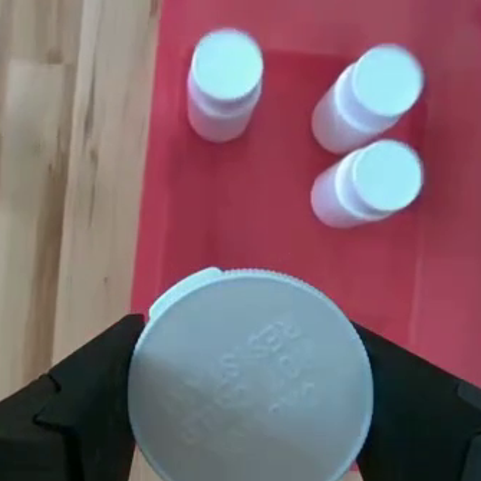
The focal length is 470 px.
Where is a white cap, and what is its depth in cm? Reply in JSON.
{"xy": [251, 371], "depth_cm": 8.4}
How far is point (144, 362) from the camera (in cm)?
8.5
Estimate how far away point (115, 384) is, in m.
0.08
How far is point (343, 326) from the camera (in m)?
0.08
